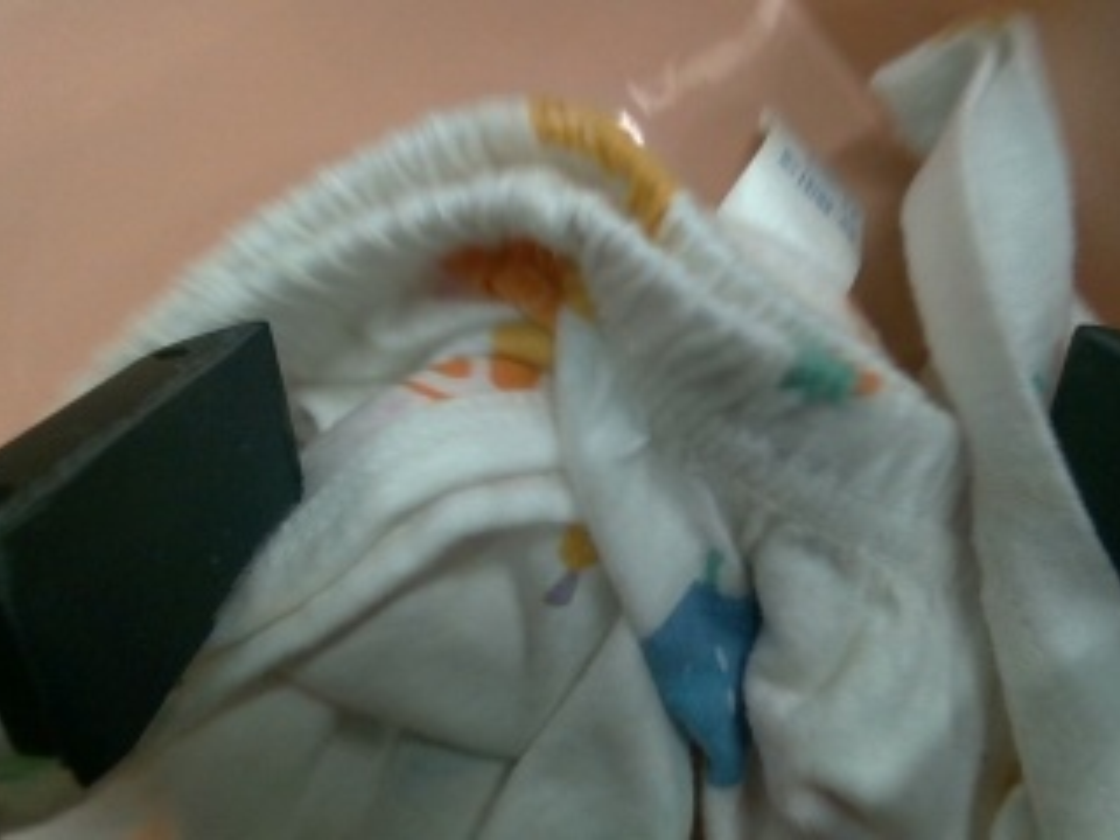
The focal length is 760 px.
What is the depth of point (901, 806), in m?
0.087
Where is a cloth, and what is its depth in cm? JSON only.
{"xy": [677, 586], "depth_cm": 9.2}
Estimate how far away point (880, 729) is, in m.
0.086
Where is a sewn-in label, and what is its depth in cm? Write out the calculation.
Location: (785, 201)
Endpoints: (750, 168), (858, 244)
Size in the image = √((858 − 750)² + (244 − 168)²) = 132 px
Real size ≈ 1.7 cm
Distance from the camera = focal length × real size ÷ size in the image = 760 × 1.7 ÷ 132 = 9.8 cm
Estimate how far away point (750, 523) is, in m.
0.088
